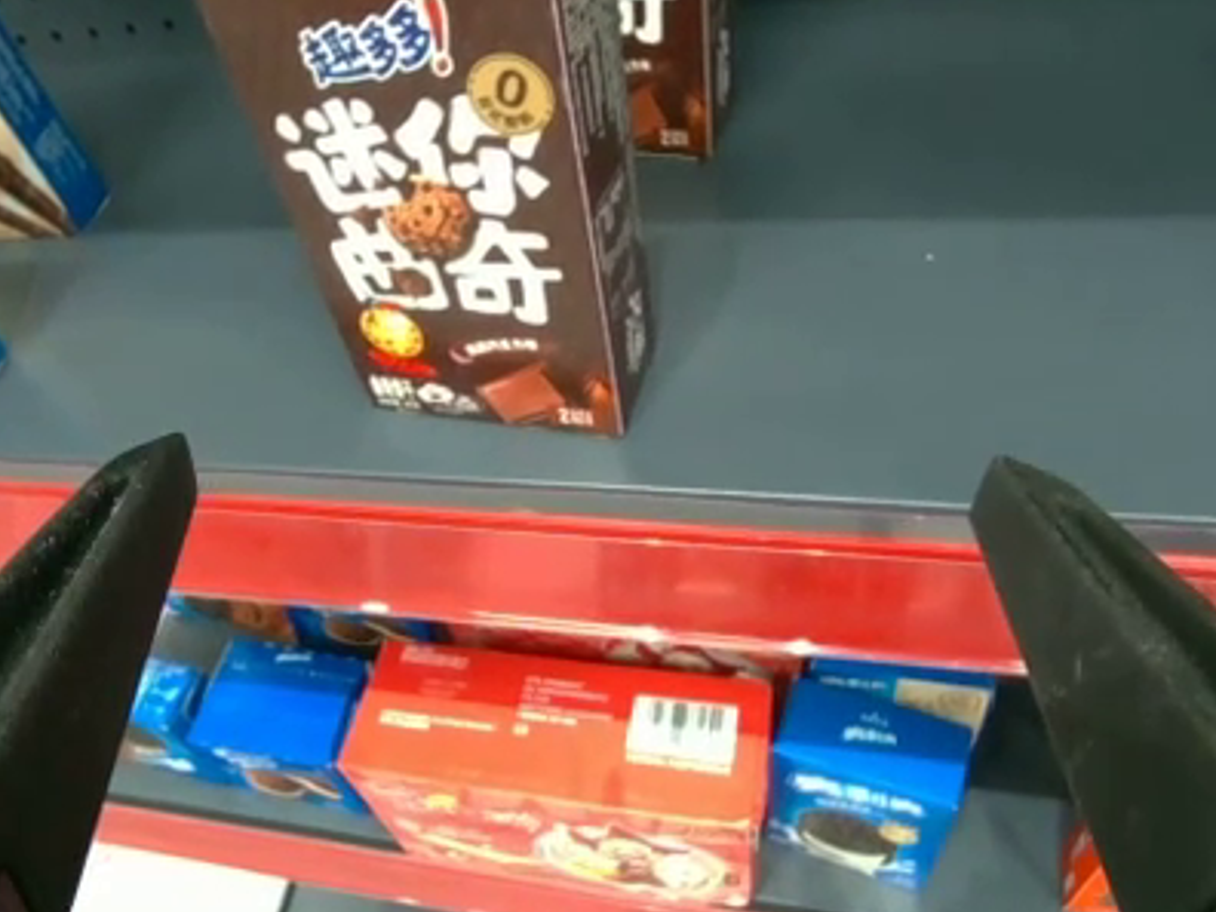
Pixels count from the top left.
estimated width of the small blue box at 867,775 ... 0.09 m
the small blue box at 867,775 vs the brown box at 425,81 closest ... the brown box
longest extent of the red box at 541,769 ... 0.24 m
